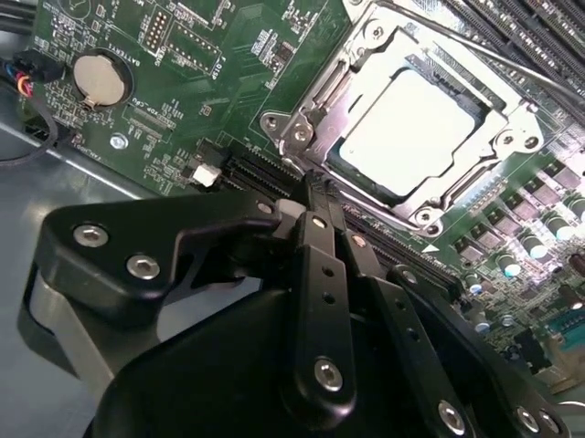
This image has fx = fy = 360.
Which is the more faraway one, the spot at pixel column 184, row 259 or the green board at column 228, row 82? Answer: The green board at column 228, row 82, I'd say.
